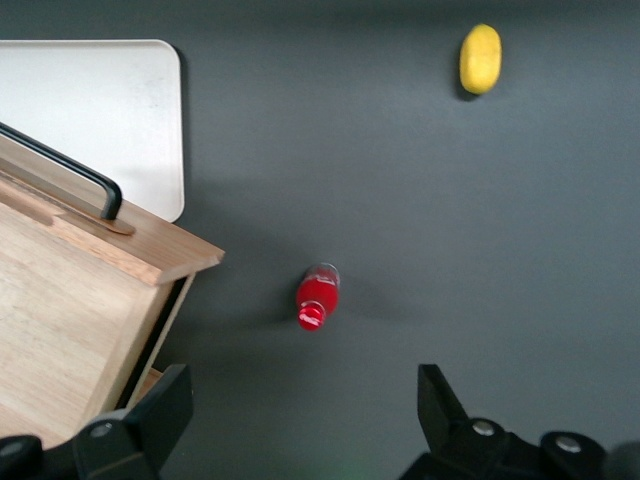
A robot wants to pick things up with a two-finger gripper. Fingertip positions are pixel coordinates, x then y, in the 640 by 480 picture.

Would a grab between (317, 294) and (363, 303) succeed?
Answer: No

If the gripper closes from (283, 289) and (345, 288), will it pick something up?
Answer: No

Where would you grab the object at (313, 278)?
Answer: [[293, 298], [339, 309]]

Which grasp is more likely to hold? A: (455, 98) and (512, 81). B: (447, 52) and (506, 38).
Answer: B

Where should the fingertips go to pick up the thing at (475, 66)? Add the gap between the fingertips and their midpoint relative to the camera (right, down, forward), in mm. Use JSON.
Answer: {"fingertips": [[452, 61], [502, 60]], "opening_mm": 65, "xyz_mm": [203, -239, 507]}

